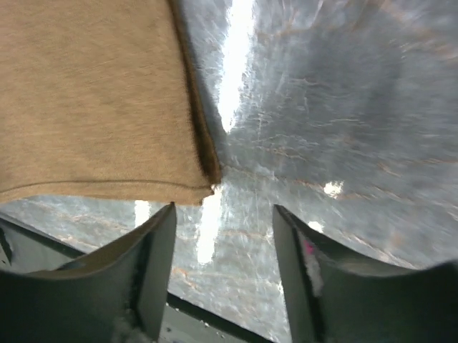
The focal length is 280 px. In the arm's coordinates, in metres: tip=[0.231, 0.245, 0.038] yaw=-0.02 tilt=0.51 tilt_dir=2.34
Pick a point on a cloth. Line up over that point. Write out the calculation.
Cloth: pixel (102, 121)
Going straight down, the gripper lands at: (240, 185)
Offset right in the picture ≈ -0.093 m
Offset up in the picture ≈ 0.032 m
Picture right, in the arm's axes = (cos(yaw), sin(yaw)) = (cos(-0.02), sin(-0.02)) = (1.000, -0.020)
Picture up, in the arm's axes = (-sin(yaw), cos(yaw)) = (0.020, 1.000)
Move = offset right × picture right + offset up × picture up = -0.093 × (1.000, -0.020) + 0.032 × (0.020, 1.000) = (-0.092, 0.034) m
New position = tip + move = (0.231, 0.245) + (-0.092, 0.034) = (0.139, 0.279) m
Distance to move = √((-0.092)² + 0.034²) = 0.098 m
Already lined up (within 0.02 m)? 0.098 ≥ 0.02, so no
